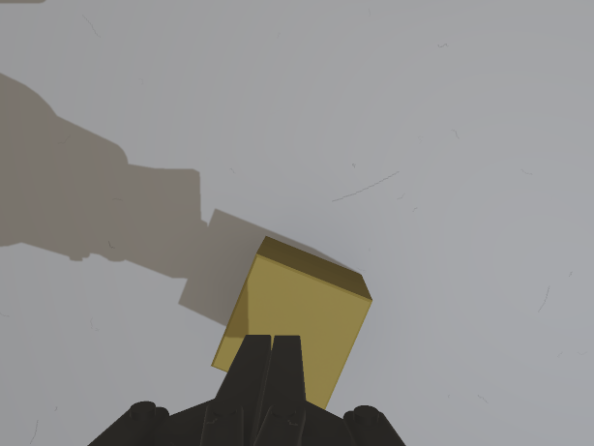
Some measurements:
| extra depth of the spot at (23, 261) over the cube at (302, 309) | 1.7 inches |
| real distance the spot at (23, 261) to the spot at (509, 80) | 8.3 inches |
| lens-to-spot at (509, 80) distance | 8.4 inches |
| viewer distance to the spot at (136, 99) | 8.6 inches |
| the spot at (69, 113) range from camera | 8.6 inches |
| the spot at (226, 33) z-depth | 8.4 inches |
| depth to the spot at (341, 130) | 8.5 inches |
